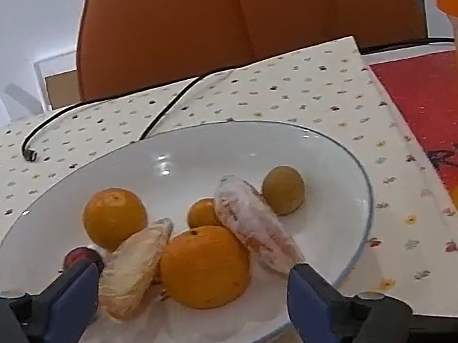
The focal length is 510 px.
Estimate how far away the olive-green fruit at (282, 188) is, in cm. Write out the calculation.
Real span ≈ 2.7 cm
Edge pixels: (268, 172), (299, 207)
Apparent span = √((299 - 268)² + (207 - 172)²) = 47 px
Distance from the camera = focal length · real span / apparent span = 510 · 2.7 / 47 = 29.3 cm
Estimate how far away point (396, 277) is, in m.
0.229
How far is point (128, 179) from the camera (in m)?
0.340
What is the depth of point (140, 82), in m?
0.643
